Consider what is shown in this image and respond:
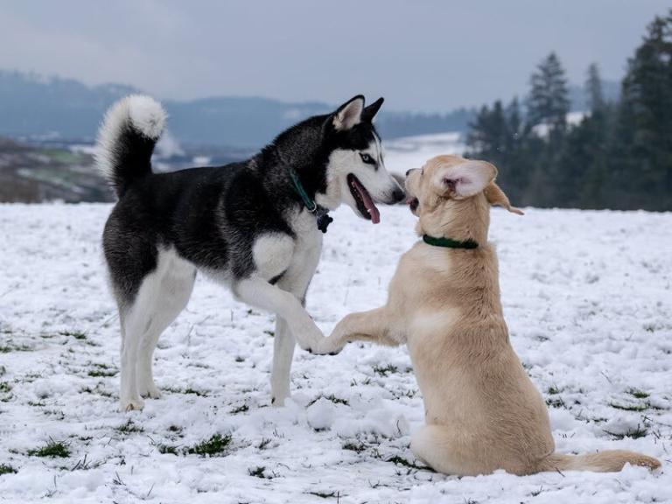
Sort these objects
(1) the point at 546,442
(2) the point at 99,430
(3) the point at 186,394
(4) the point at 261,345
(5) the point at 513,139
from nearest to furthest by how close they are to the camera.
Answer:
(1) the point at 546,442 → (2) the point at 99,430 → (3) the point at 186,394 → (4) the point at 261,345 → (5) the point at 513,139

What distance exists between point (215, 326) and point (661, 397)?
464 centimetres

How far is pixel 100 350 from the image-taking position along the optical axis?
298 inches

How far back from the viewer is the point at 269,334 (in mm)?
8031

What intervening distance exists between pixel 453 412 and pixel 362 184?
6.68ft

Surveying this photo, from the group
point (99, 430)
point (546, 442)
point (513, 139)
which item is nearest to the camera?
point (546, 442)

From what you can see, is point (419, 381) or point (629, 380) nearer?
point (419, 381)

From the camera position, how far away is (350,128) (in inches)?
218

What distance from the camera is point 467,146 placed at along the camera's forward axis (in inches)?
2763

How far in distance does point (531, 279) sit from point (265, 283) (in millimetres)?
6939

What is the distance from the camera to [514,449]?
404cm

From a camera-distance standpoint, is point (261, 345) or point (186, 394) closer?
point (186, 394)

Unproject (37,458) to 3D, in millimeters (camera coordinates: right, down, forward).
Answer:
(-1795, 1243, 4371)

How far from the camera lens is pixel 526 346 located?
7.60 meters

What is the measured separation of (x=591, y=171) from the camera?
50906 mm

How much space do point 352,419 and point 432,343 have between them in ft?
3.79

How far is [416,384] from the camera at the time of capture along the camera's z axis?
6367mm

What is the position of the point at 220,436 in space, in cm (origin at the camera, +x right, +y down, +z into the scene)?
(-78, 125, 494)

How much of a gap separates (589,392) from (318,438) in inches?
102

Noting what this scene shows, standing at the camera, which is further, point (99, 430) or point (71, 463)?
point (99, 430)

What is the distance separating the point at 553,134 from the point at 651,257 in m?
60.1

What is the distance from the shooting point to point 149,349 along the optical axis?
20.7 ft

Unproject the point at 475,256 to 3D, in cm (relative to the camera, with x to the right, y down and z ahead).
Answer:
(87, 3, 455)
